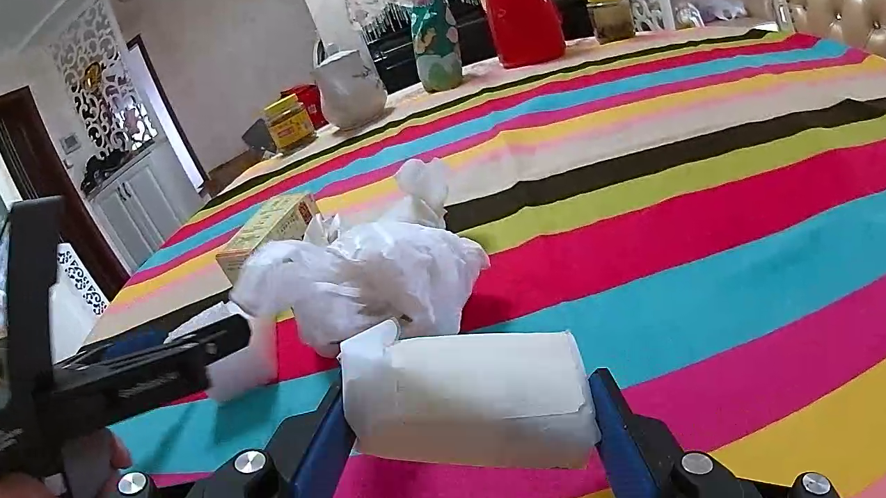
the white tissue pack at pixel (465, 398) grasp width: 36 millimeters
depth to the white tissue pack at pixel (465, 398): 104 millimeters
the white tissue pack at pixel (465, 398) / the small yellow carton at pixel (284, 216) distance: 294 millimeters
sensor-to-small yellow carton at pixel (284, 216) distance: 337 millimeters
